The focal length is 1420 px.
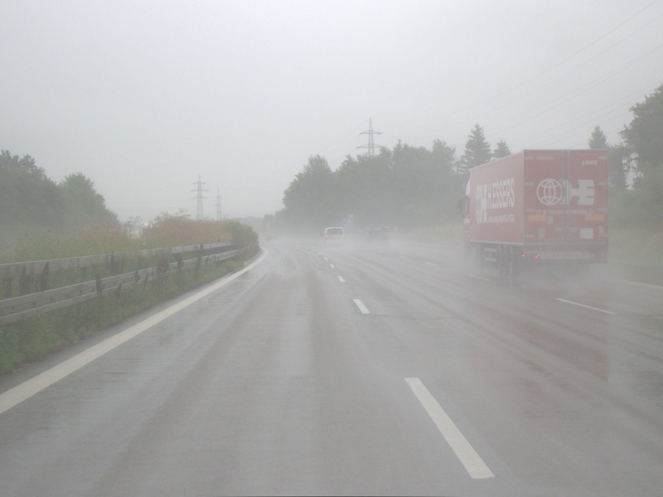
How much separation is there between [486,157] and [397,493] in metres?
34.7

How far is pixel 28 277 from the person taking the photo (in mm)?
18694

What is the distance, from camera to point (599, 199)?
4242 cm

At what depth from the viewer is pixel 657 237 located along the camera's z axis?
1655 inches

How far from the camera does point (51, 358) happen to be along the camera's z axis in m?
16.9

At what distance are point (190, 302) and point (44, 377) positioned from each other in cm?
1592

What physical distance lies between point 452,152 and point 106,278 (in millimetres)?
19625

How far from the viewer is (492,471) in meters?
9.15

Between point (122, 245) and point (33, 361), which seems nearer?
point (33, 361)

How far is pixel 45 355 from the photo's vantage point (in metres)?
16.9

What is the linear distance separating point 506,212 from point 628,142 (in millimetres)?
4174

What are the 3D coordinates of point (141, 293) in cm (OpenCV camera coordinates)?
(-365, 86, 2729)

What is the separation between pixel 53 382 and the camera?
14652 mm

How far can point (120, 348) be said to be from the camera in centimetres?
1887

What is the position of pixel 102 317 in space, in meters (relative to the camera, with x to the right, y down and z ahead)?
(-3.75, 1.13, 23.25)

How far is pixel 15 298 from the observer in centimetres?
1831

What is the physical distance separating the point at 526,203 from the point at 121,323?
21386mm

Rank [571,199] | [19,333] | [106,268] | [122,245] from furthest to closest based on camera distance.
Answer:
[571,199]
[122,245]
[106,268]
[19,333]

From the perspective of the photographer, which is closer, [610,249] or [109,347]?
[109,347]

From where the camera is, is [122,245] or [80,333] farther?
[122,245]

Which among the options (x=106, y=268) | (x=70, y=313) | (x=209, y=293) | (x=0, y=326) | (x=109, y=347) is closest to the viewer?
(x=0, y=326)

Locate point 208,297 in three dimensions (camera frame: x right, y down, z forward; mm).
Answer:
(-2896, 1145, 33513)

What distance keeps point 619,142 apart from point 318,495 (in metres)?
35.5
